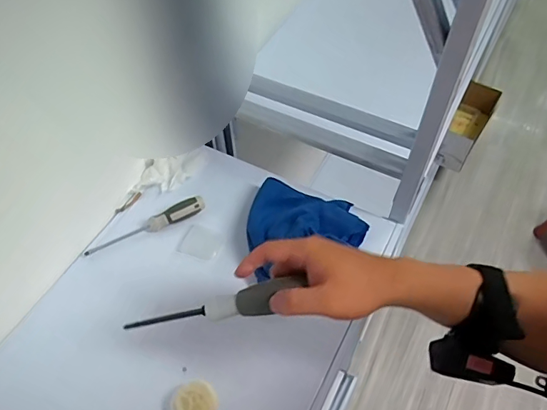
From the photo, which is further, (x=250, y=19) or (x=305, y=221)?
(x=250, y=19)

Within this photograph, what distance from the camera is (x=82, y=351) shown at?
0.603 m

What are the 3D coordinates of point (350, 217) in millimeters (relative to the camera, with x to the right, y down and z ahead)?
(117, 19, 691)

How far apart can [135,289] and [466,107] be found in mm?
1738

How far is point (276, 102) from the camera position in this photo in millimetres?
737

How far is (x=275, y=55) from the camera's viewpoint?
72.1 cm

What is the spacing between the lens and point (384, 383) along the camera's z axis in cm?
141.7

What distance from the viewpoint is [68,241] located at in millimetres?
773

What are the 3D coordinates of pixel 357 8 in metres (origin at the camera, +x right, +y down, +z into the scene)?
(0.104, -0.243, 0.566)

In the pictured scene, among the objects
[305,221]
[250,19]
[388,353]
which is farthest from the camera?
[388,353]

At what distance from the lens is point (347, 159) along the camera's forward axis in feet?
2.203

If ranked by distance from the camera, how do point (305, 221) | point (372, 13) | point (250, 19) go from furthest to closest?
1. point (250, 19)
2. point (305, 221)
3. point (372, 13)

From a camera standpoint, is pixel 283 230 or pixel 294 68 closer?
pixel 283 230

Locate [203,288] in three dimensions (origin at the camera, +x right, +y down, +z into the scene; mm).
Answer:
(-101, 122, 664)

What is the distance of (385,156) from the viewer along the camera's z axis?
662mm

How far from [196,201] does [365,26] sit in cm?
34.7

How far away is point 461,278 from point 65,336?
0.503 m

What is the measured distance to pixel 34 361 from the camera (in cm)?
59.6

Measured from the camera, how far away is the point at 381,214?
723 millimetres

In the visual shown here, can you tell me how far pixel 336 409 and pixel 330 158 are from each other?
38.52 inches

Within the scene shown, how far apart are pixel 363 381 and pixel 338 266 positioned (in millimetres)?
1151

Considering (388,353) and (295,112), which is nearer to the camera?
(295,112)

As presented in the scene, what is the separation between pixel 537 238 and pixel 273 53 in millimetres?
1579
